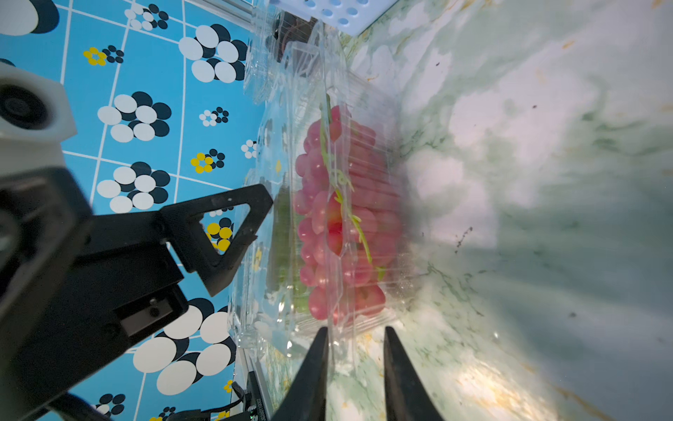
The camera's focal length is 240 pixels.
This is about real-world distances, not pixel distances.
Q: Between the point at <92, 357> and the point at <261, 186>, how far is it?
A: 10.4cm.
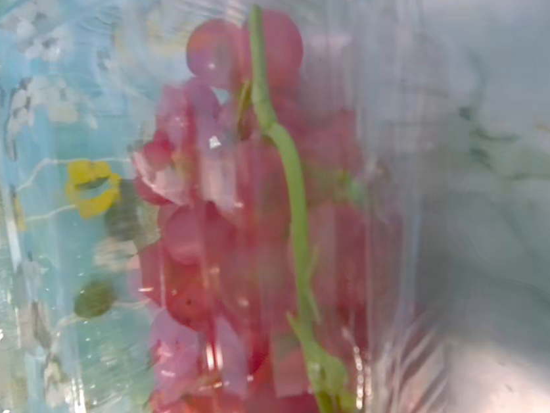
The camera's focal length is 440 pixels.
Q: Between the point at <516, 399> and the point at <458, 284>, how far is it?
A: 2.9cm.
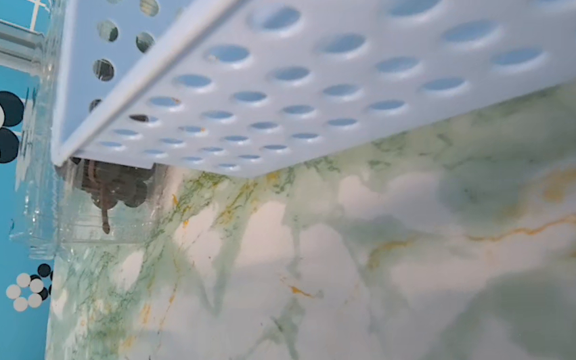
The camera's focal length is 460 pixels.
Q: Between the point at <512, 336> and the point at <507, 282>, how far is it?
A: 1.1cm.
